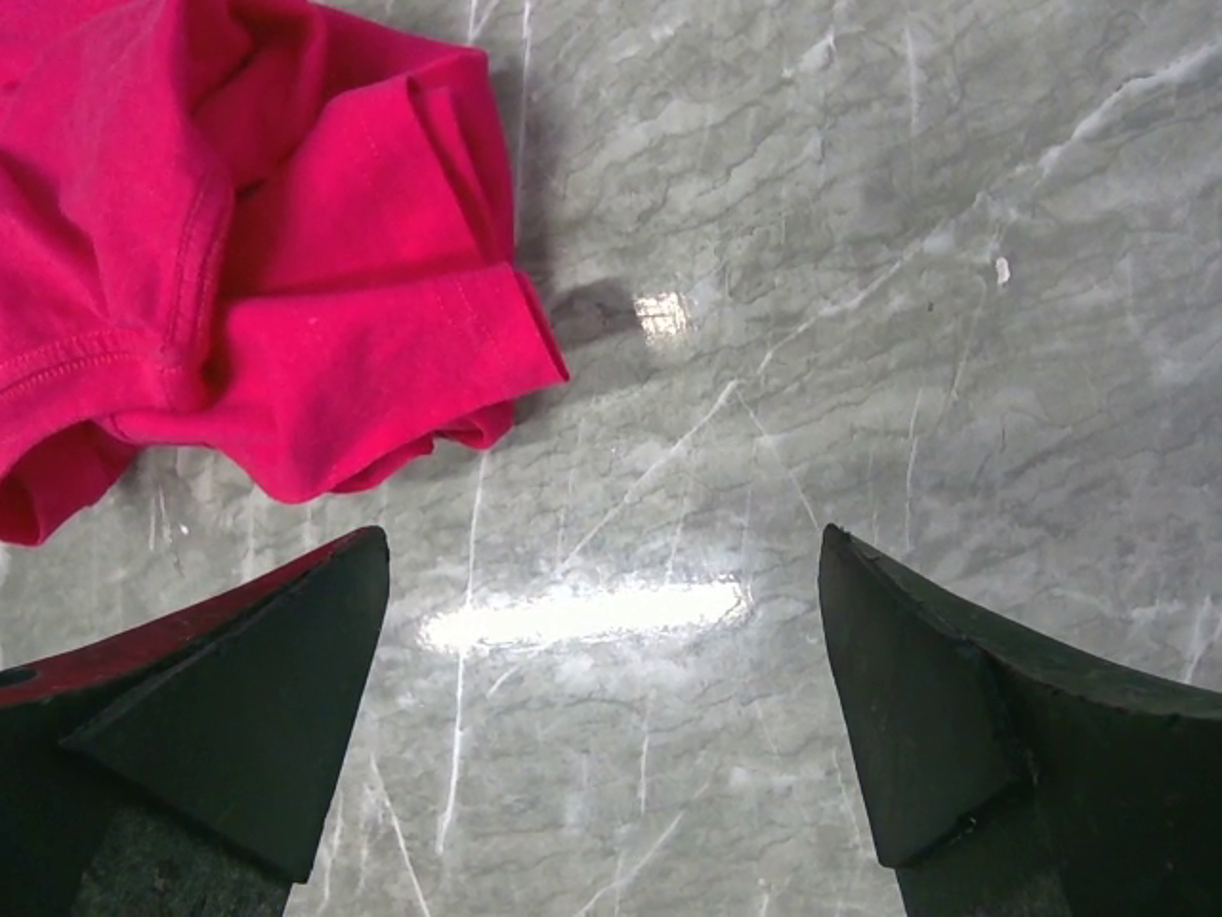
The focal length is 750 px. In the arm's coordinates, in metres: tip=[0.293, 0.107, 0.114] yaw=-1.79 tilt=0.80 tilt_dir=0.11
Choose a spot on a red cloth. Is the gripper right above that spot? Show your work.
Red cloth: pixel (256, 191)
Where the gripper would land: (717, 472)
Error right in the image ≈ -0.131 m
Error up in the image ≈ 0.089 m
Image right, in the arm's axes = (cos(yaw), sin(yaw)) = (cos(-1.79), sin(-1.79)) = (-0.217, -0.976)
Image up, in the arm's axes = (-sin(yaw), cos(yaw)) = (0.976, -0.217)
Move = error right * image right + error up * image up = -0.131 * (-0.217, -0.976) + 0.089 * (0.976, -0.217) = (0.115, 0.109) m
Goal = tip + move = (0.293, 0.107) + (0.115, 0.109) = (0.408, 0.216) m
Distance to move = sqrt(0.115^2 + 0.109^2) = 0.158 m
Lined up (within 0.02 m)? 0.158 >= 0.02, so no
